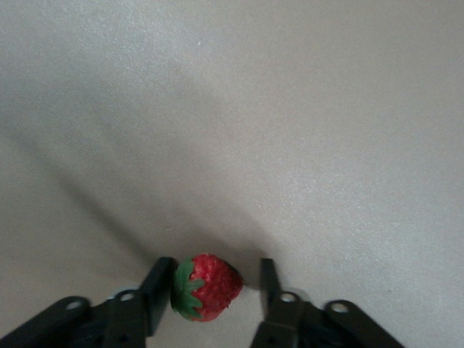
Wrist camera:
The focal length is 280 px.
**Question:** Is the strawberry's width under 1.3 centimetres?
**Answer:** no

